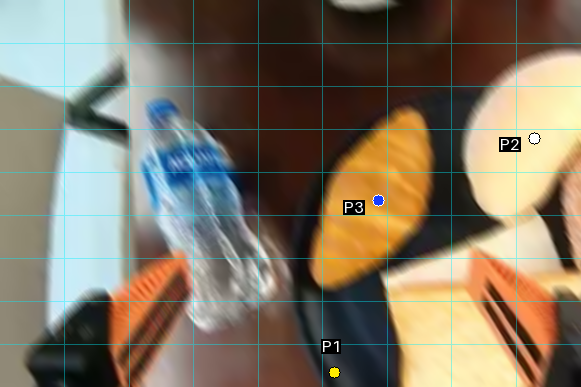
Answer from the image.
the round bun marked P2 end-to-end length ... 10.6 centimetres
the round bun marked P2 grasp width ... 6.0 centimetres
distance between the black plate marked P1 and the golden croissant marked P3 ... 12.0 centimetres
